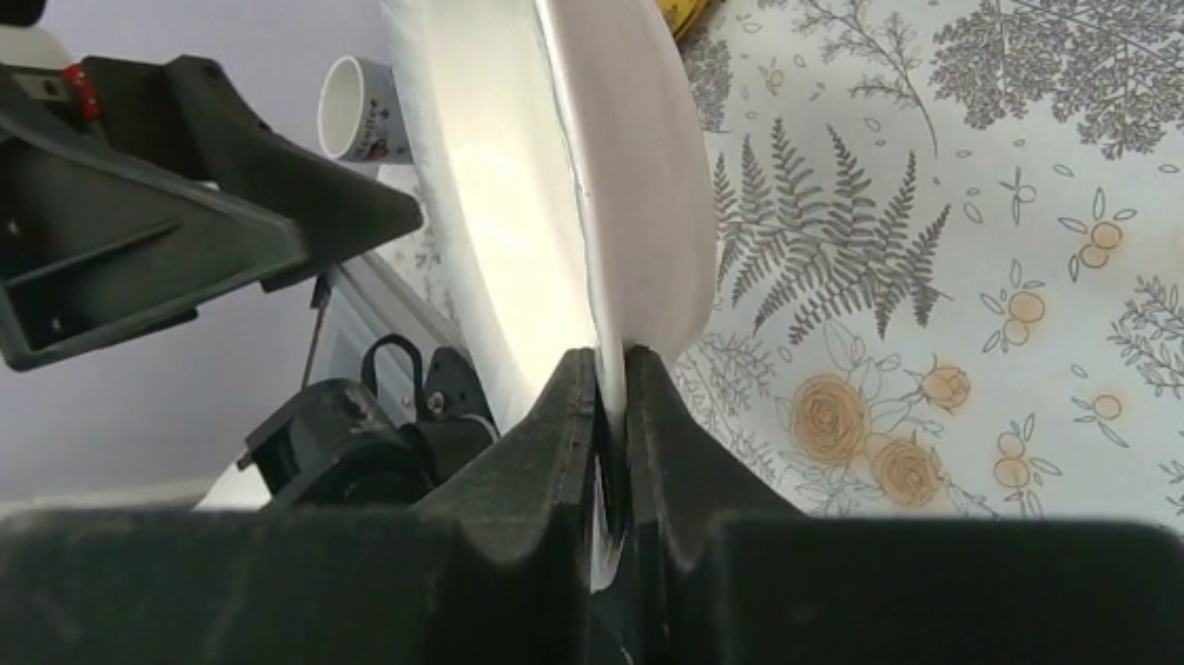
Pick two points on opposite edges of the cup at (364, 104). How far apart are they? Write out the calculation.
Physical size ≈ 6.5 cm
Edges: (364, 60), (364, 161)
Size in the image = 161 - 60 = 101 px
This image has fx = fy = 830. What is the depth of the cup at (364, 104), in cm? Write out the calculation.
Distance from the camera = focal length · physical size / size in the image = 830 · 6.5 / 101 = 53.4 cm
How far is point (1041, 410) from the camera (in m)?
0.30
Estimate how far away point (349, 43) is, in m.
0.67
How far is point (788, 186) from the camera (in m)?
0.38
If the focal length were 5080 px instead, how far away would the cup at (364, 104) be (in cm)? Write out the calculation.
Distance from the camera = focal length · physical size / size in the image = 5080 · 6.5 / 101 = 326.9 cm
